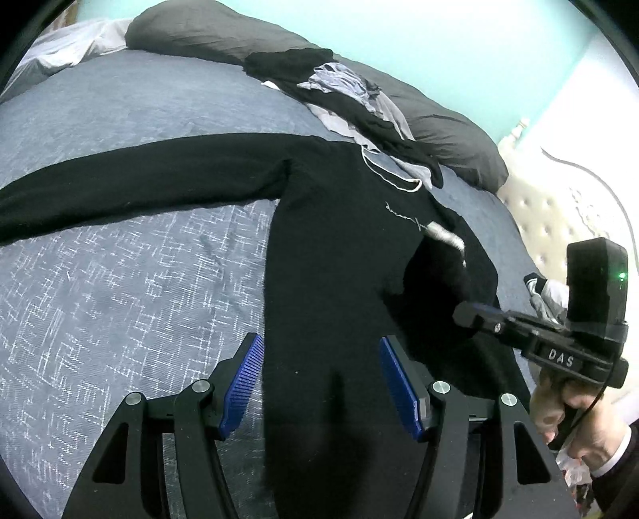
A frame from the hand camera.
What distance separates the spot at [179, 113] from the camera? Reply in plain English. Looks like 28.5 centimetres.
Checking: how far is the spot at [248, 260] from my camera right now? Reply in plain English. Approximately 20.6 centimetres.
How far is the spot at [433, 170] from where the picture was taken? Reply in plain English. About 61.6 centimetres from the camera.
Measure the spot at [248, 260] to the spot at [433, 170], straight line. Reply in plain English. Close to 63.2 centimetres.
which one is more distant the spot at [320, 428] or the spot at [470, 248]
Reply in plain English. Looks like the spot at [470, 248].
Work out how far the spot at [343, 91] is from the camera's viewpoint. Reply in plain English. The depth is 53.4 centimetres.
